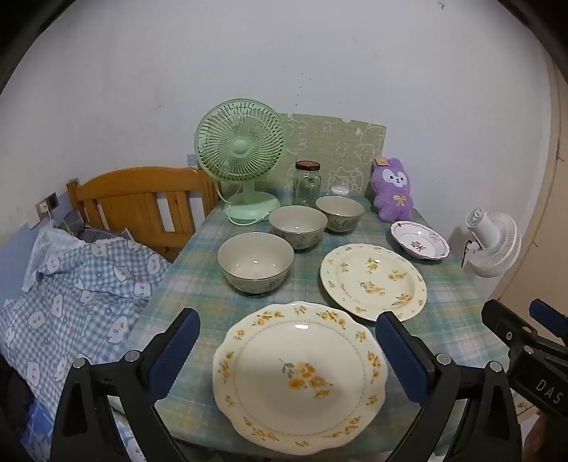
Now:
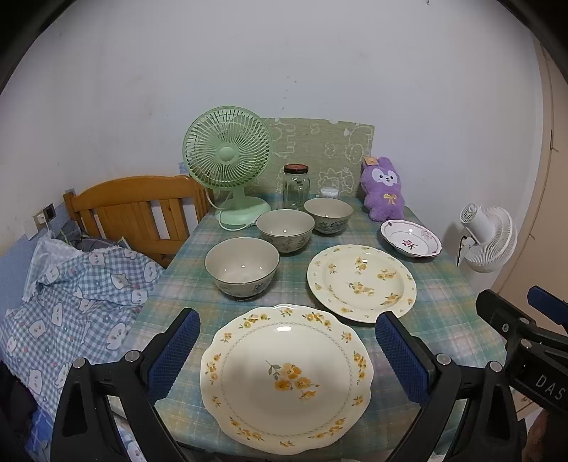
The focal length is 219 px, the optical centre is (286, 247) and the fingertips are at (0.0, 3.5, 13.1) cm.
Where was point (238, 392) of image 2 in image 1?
[251, 391]
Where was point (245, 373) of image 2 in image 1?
[258, 371]
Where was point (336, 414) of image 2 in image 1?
[351, 413]
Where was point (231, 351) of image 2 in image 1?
[244, 348]
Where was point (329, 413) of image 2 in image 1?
[343, 412]
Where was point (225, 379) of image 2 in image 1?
[238, 377]
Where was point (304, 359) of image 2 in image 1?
[318, 357]
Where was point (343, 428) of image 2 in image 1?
[359, 427]
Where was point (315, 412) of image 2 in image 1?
[329, 411]
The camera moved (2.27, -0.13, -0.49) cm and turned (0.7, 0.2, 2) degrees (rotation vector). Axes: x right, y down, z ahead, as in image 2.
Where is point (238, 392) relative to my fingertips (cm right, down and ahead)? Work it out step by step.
Match in image 1: (251, 391)
Lens distortion: too large to triangulate
Depth by eye ≈ 22.3 cm
Right of the camera ≈ -6.0 cm
Down from the camera ≈ 17.9 cm
Offset = (right, down, depth) - fingertips = (-6.0, 17.9, 22.3) - (0.0, 3.5, 13.1) = (-6.0, 14.4, 9.2) cm
Would the fingertips close on that exact spot? no
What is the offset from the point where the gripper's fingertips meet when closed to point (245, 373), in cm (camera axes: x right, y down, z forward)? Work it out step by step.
Match in image 1: (258, 371)
Lens distortion: too large to triangulate
Depth by eye ≈ 24.8 cm
Right of the camera ≈ -5.4 cm
Down from the camera ≈ 16.3 cm
Offset = (right, down, depth) - fingertips = (-5.4, 16.3, 24.8) - (0.0, 3.5, 13.1) = (-5.4, 12.8, 11.7) cm
Would the fingertips close on that exact spot? no
